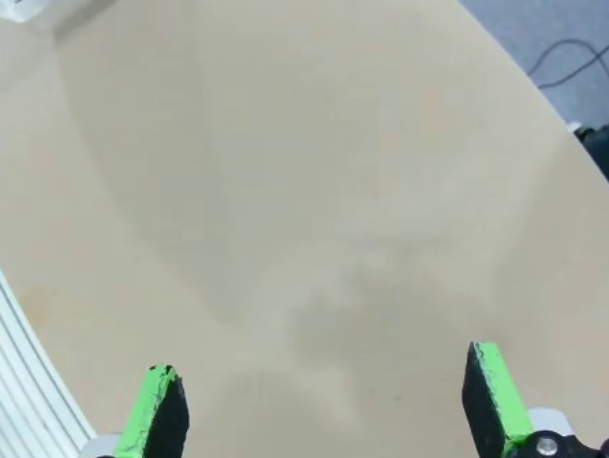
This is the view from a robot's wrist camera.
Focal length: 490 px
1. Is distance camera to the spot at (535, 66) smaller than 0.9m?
no
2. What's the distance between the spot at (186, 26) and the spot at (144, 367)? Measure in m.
0.383m
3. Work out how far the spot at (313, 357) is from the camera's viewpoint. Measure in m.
0.477m
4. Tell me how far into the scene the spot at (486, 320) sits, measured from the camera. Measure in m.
0.465m
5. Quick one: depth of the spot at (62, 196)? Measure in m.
0.519m
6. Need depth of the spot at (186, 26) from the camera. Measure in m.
0.529m
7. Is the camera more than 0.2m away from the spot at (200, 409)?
yes
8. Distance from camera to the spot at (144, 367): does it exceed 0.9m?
no
